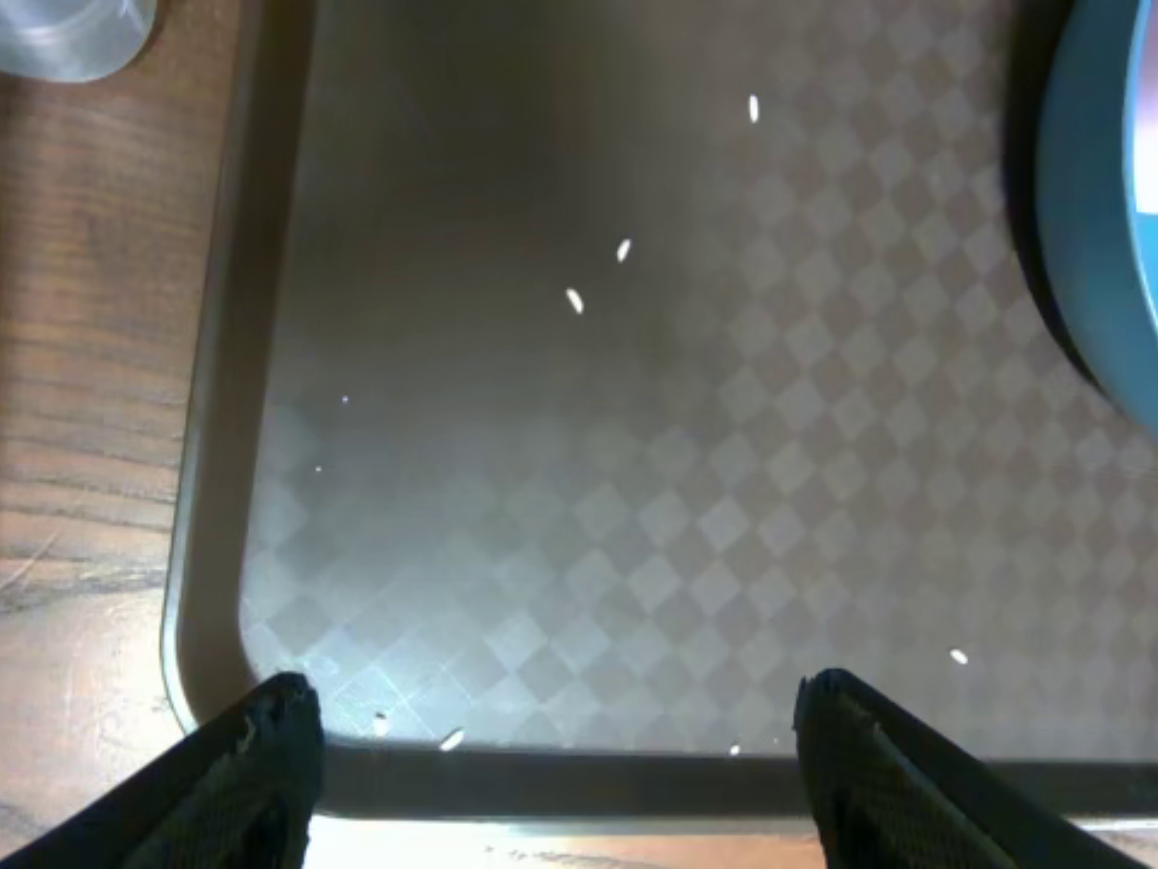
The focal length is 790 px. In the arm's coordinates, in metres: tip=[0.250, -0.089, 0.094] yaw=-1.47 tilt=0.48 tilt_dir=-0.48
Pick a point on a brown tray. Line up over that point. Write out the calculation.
Brown tray: pixel (565, 510)
Going straight down, the gripper lands at: (435, 549)
Error right in the image: about 0.033 m
Error up in the image: about 0.009 m
Image right, in the arm's axes = (cos(yaw), sin(yaw)) = (cos(-1.47), sin(-1.47)) = (0.101, -0.995)
Image up, in the arm's axes = (-sin(yaw), cos(yaw)) = (0.995, 0.101)
Move = error right * image right + error up * image up = 0.033 * (0.101, -0.995) + 0.009 * (0.995, 0.101) = (0.012, -0.032) m
Goal = tip + move = (0.250, -0.089) + (0.012, -0.032) = (0.262, -0.121) m
Length of the move = sqrt(0.012^2 + (-0.032)^2) = 0.034 m
Lined up to begin with (within 0.02 m)? 0.034 >= 0.02, so no
